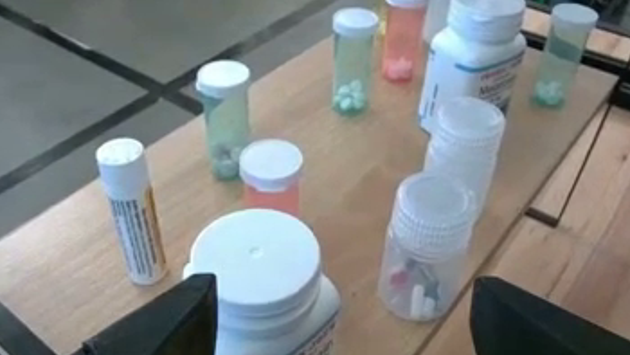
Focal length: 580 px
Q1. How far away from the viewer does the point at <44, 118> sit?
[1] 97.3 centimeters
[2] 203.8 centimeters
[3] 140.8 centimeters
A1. 2

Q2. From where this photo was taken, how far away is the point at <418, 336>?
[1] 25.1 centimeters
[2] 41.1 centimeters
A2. 1

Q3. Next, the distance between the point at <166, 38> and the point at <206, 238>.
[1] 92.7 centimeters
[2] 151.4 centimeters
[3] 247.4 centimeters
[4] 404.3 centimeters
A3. 3

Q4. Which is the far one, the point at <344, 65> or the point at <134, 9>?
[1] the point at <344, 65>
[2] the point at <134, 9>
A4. 2

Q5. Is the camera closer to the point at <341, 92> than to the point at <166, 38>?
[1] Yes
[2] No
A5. 1

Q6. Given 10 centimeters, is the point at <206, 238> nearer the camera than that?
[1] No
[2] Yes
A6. 1

